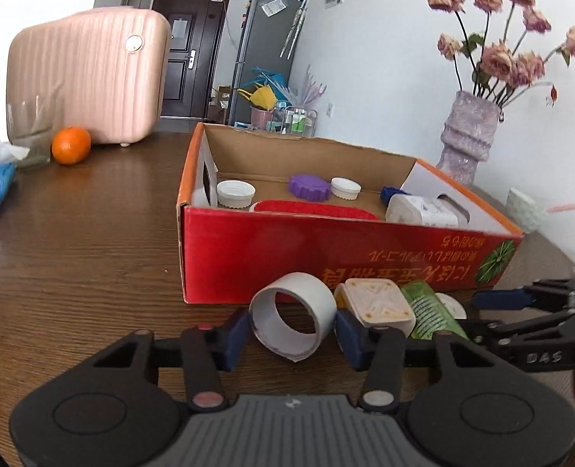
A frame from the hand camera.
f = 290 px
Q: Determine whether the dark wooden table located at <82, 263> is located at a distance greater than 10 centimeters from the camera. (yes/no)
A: Yes
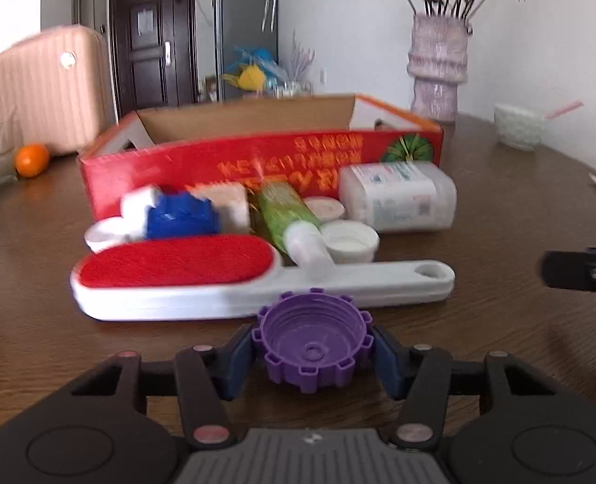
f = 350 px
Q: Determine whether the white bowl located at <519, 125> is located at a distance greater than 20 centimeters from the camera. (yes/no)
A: Yes
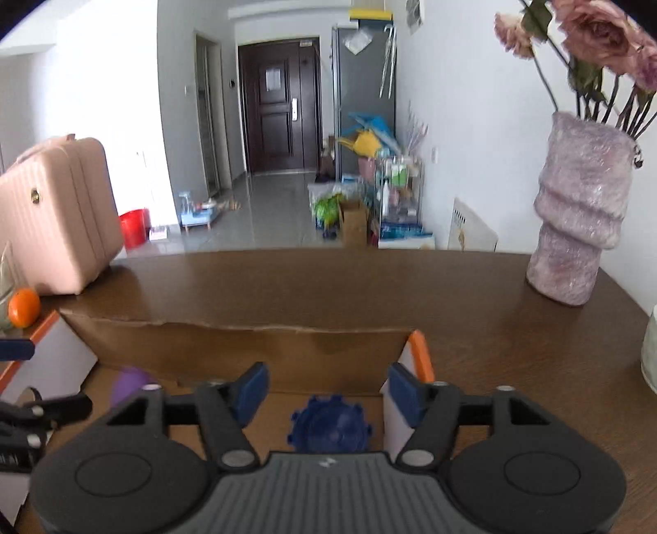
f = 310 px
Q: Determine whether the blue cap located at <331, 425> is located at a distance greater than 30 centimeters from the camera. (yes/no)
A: No
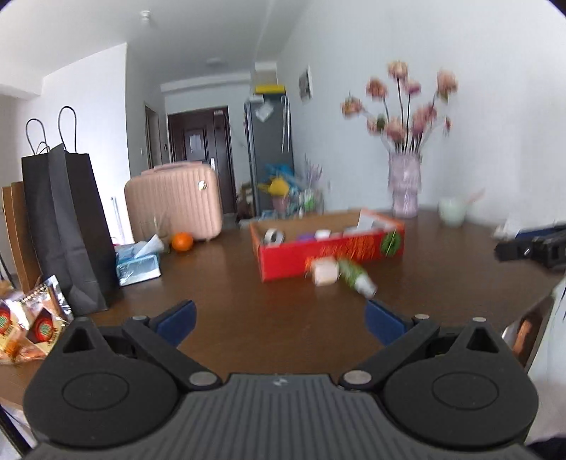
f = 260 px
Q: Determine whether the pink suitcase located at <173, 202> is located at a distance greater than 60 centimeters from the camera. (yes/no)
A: Yes
